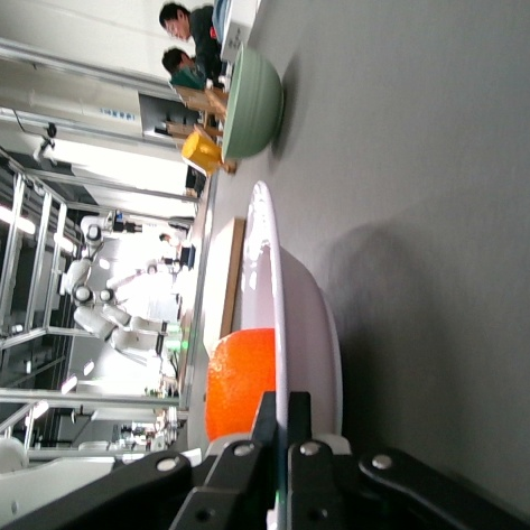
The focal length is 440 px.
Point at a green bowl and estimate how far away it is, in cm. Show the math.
Pixel: (253, 117)
Edge pixels: (247, 156), (263, 58)
Size in pixels = √((263 - 247)² + (156 - 58)²) = 99 px
Real size ≈ 10.7 cm
Distance = focal length × real size / size in pixels = 440 × 10.7 / 99 = 47.6 cm
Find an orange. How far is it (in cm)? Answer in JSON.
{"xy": [241, 366], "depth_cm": 20.4}
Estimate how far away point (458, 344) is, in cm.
14.5
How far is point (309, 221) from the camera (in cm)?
33.5
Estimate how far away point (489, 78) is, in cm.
14.9
